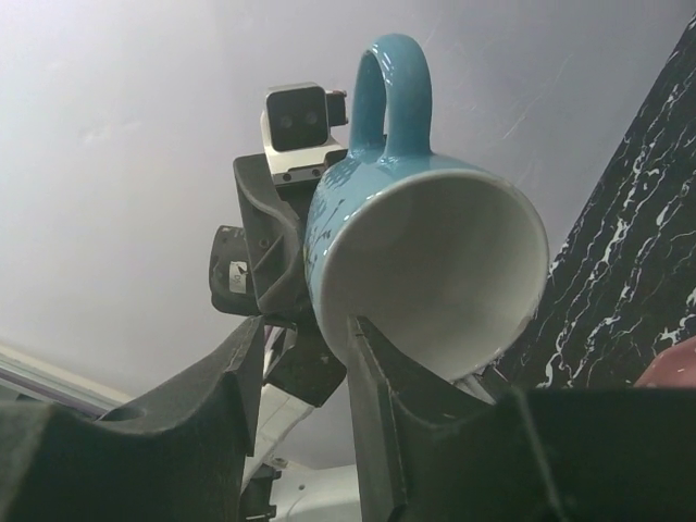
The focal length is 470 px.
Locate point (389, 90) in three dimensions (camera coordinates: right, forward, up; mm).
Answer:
(14, 158, 56)

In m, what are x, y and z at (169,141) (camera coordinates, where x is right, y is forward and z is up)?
(-0.271, 0.694, 0.180)

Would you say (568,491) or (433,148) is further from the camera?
(433,148)

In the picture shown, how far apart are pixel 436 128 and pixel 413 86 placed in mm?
624

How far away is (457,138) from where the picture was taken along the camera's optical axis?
0.756 m

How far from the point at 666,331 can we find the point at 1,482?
60.6 cm

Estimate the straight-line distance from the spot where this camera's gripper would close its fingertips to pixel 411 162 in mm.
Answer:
66

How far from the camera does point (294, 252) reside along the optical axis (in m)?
0.232

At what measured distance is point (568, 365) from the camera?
62.2 centimetres

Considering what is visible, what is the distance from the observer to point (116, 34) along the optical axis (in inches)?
25.86

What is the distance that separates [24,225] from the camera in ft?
2.249

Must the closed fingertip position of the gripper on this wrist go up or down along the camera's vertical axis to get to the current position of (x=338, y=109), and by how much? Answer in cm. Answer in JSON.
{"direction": "up", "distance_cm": 12.7}

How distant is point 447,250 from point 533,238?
0.039 metres

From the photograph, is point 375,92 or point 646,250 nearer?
point 375,92

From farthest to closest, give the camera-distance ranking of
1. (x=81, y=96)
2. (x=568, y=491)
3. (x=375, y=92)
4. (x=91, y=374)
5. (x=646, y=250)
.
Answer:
(x=91, y=374), (x=81, y=96), (x=646, y=250), (x=375, y=92), (x=568, y=491)

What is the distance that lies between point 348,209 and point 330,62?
62.2cm

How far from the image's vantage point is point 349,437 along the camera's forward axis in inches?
32.38

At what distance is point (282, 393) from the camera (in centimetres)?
40.6

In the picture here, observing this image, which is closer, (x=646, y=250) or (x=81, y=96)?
(x=646, y=250)

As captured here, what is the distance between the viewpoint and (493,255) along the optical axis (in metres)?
0.177

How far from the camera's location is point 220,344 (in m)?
0.761

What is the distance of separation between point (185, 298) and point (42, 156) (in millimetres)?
301

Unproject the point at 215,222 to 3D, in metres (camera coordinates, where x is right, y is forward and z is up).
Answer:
(-0.207, 0.725, 0.060)

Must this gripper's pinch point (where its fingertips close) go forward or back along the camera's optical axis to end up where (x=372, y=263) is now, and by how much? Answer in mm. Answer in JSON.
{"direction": "forward", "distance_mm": 54}

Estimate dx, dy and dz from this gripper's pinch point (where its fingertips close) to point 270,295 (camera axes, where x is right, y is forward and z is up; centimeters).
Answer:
(-2.3, 10.7, 0.1)

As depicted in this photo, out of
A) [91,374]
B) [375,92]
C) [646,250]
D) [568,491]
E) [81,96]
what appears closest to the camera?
[568,491]

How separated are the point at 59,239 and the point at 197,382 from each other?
29.16 inches
